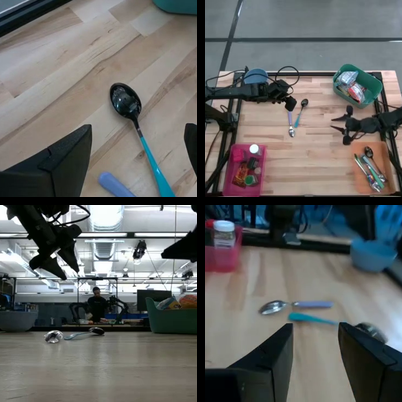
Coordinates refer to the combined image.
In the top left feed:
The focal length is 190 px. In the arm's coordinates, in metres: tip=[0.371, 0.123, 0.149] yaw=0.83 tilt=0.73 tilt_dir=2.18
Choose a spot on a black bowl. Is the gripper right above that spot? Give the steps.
Black bowl: pixel (126, 100)
Spot straight below the gripper: (107, 153)
Error right in the image ≈ 0.025 m
Error up in the image ≈ 0.075 m
Image right, in the arm's axes = (cos(yaw), sin(yaw)) = (cos(0.83), sin(0.83)) = (0.675, 0.738)
Image up, in the arm's axes = (-sin(yaw), cos(yaw)) = (-0.738, 0.675)
Move = error right × image right + error up × image up = 0.025 × (0.675, 0.738) + 0.075 × (-0.738, 0.675) = (-0.038, 0.069) m
Target = tip + move = (0.371, 0.123) + (-0.038, 0.069) = (0.333, 0.192) m
Length of the move = √((-0.038)² + 0.069²) = 0.079 m
Lined up (within 0.02 m)? 0.079 ≥ 0.02, so no
